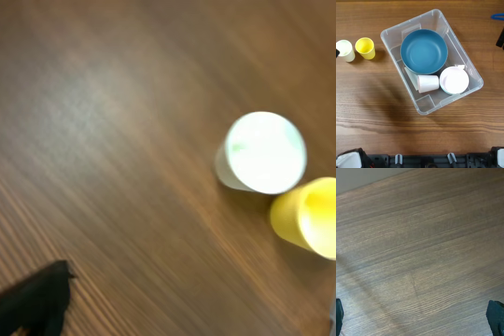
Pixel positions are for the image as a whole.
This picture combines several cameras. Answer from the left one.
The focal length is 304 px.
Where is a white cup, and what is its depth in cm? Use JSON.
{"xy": [261, 152], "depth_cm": 30.6}
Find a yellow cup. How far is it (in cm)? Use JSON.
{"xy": [325, 216], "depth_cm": 33.8}
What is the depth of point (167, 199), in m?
0.333
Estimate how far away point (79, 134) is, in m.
0.319
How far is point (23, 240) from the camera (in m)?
0.291
